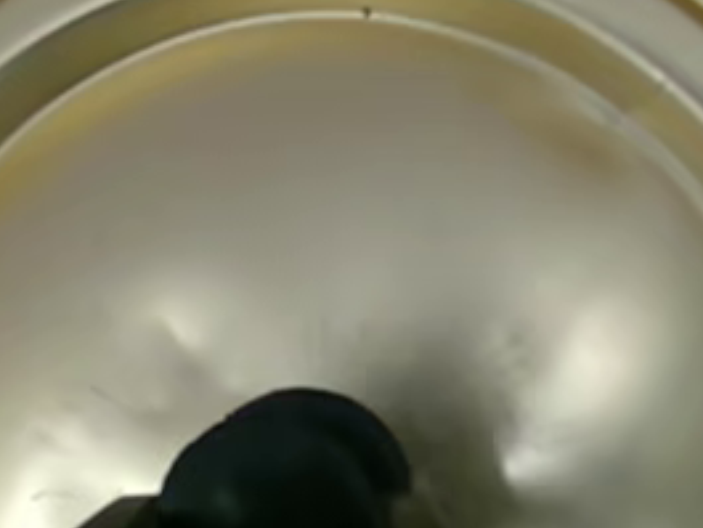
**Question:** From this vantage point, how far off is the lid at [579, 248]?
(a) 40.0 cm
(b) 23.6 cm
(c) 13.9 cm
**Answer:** (c)

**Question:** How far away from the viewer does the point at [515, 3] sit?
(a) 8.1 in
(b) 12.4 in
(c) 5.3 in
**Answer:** (c)

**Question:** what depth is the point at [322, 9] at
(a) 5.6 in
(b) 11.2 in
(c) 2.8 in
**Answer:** (a)

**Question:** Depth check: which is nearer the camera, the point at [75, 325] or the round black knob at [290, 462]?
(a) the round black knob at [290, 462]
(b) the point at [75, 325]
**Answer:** (a)

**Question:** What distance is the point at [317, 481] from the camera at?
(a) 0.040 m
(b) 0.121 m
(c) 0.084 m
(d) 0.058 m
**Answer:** (b)

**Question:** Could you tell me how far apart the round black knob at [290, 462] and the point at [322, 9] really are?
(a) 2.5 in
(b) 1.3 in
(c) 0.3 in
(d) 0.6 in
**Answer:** (a)

